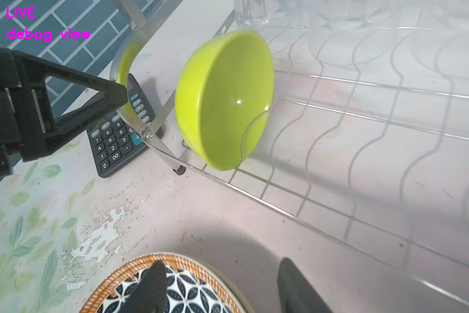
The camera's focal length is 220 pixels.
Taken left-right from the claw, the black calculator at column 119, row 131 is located 6.2 inches to the left.
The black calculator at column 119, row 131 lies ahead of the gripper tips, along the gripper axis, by 10.5 inches.
